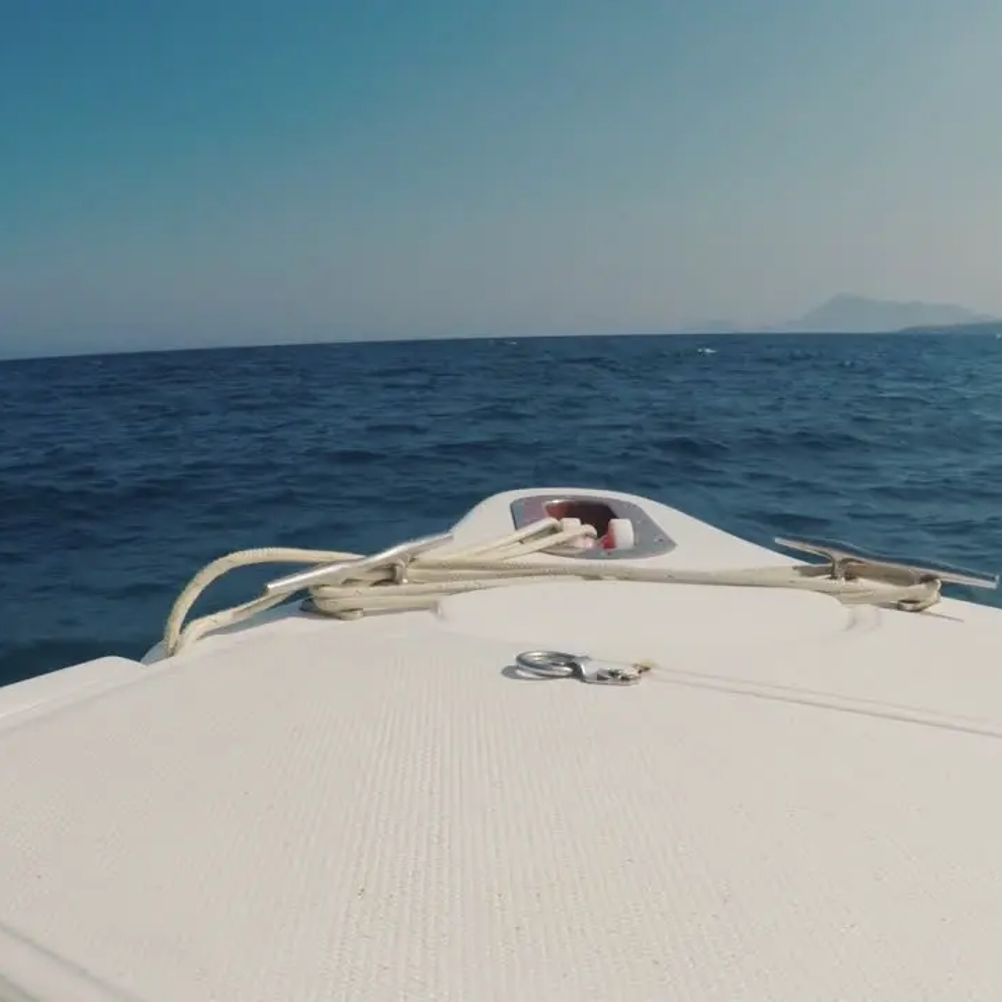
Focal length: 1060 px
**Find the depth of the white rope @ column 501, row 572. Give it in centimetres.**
111.6 cm

